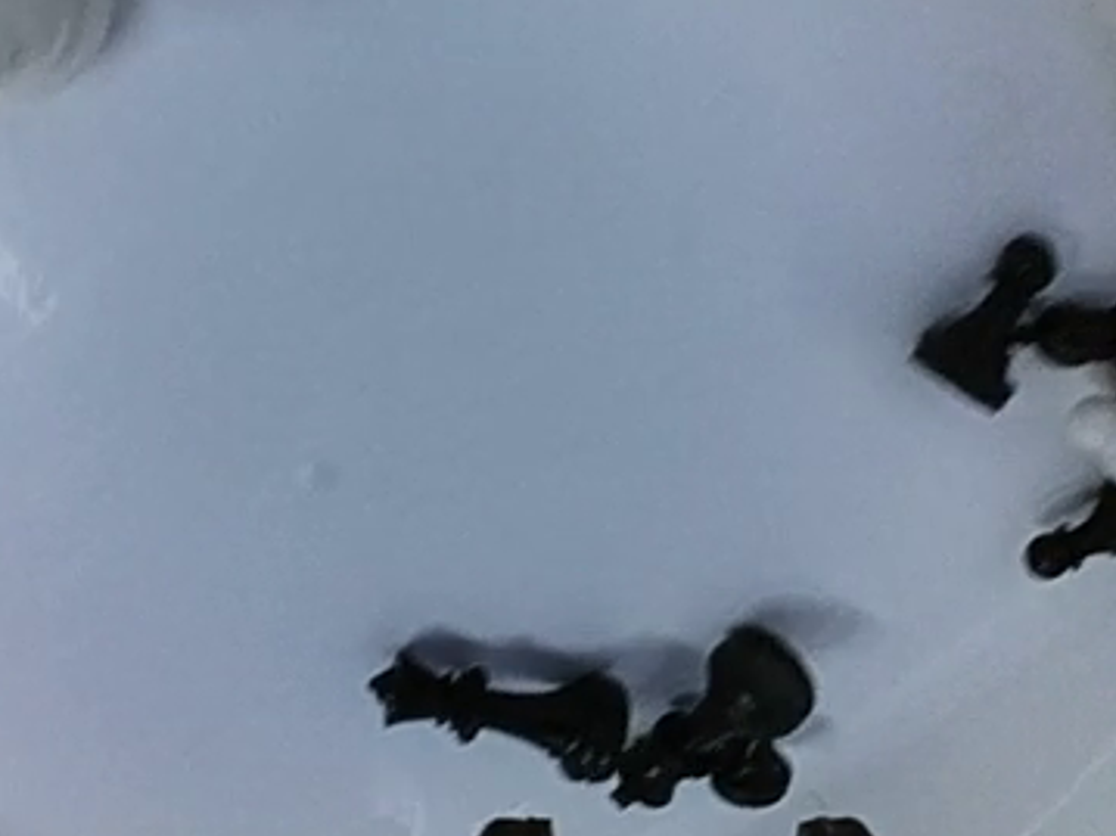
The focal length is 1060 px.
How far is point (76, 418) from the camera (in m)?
0.128
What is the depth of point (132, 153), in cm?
11.2
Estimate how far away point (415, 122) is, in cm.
11.9
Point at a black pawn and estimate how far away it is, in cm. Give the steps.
Position in the image: (965, 349)
Edge pixels: (955, 385), (1046, 248)
Size in the image = sqrt((1046 - 955)^2 + (385 - 248)^2) = 164 px
True size ≈ 2.4 cm
Depth = focal length * true size / size in the image = 1060 * 2.4 / 164 = 15.5 cm
